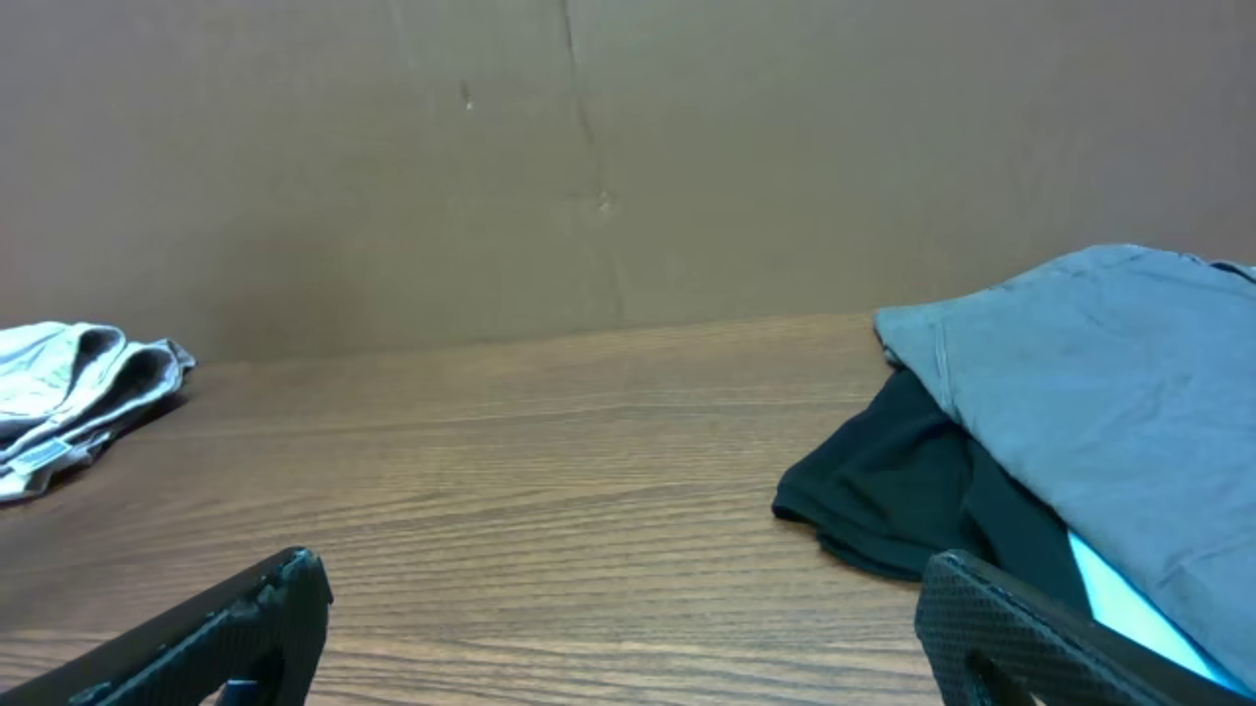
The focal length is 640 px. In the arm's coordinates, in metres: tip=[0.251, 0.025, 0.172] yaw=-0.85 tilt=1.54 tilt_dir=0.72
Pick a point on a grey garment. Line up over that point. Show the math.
Grey garment: at (1088, 363)
Going straight down, the gripper lands: below the picture
Gap right in the picture ~ 0.268 m
Gap up in the picture ~ 0.278 m
Picture right, in the arm's axes = (cos(yaw), sin(yaw)) = (cos(-0.85), sin(-0.85)) = (0.660, -0.751)
Picture up, in the arm's axes = (-sin(yaw), cos(yaw)) = (0.751, 0.660)
Move = gap right * picture right + gap up * picture up = 0.268 * (0.660, -0.751) + 0.278 * (0.751, 0.660) = (0.386, -0.018) m
Goal = tip + move = (0.251, 0.025) + (0.386, -0.018) = (0.637, 0.007) m
Length of the move = sqrt(0.386**2 + (-0.018)**2) = 0.386 m
Lined up already (within 0.02 m)? 0.386 >= 0.02, so no
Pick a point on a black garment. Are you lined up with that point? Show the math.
Black garment: at (899, 489)
Going straight down, the gripper lands: below the picture
Gap right in the picture ~ 0.128 m
Gap up in the picture ~ 0.207 m
Picture right, in the arm's axes = (cos(yaw), sin(yaw)) = (cos(-0.85), sin(-0.85)) = (0.660, -0.751)
Picture up, in the arm's axes = (-sin(yaw), cos(yaw)) = (0.751, 0.660)
Move = gap right * picture right + gap up * picture up = 0.128 * (0.660, -0.751) + 0.207 * (0.751, 0.660) = (0.240, 0.040) m
Goal = tip + move = (0.251, 0.025) + (0.240, 0.040) = (0.491, 0.065) m
Length of the move = sqrt(0.240**2 + 0.040**2) = 0.243 m
Lined up (within 0.02 m)? 0.243 >= 0.02, so no
